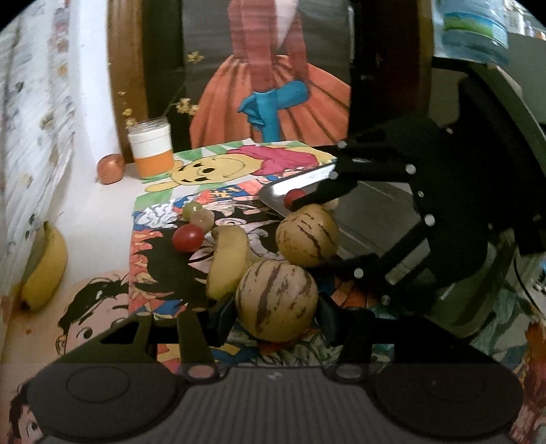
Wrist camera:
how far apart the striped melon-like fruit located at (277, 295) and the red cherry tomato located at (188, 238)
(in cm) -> 13.1cm
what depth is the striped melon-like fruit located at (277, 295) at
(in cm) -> 13.4cm
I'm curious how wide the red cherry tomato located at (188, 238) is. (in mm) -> 31mm
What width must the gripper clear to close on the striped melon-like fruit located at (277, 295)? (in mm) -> 46mm
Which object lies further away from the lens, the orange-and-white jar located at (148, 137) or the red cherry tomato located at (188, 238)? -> the orange-and-white jar
